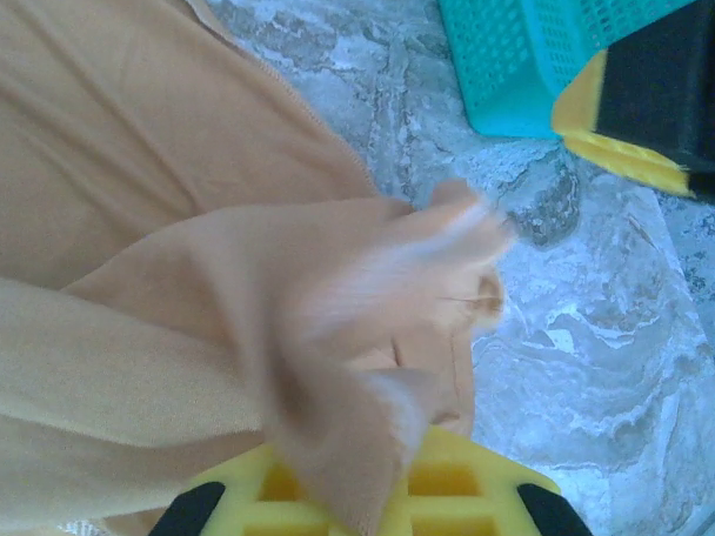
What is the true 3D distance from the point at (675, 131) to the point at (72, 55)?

30.2 centimeters

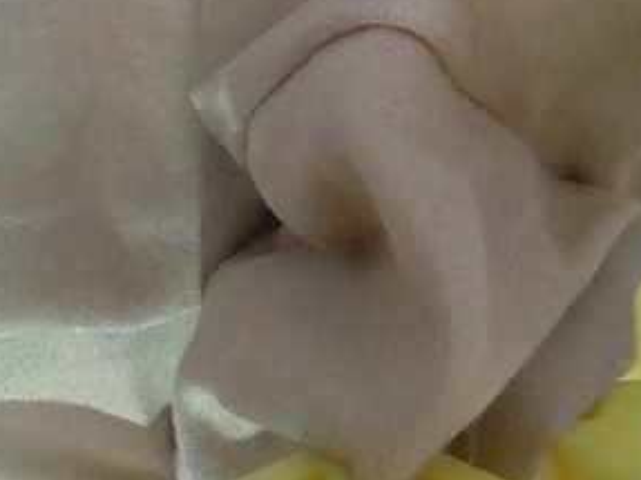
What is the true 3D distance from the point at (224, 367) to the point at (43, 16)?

5.1 centimeters

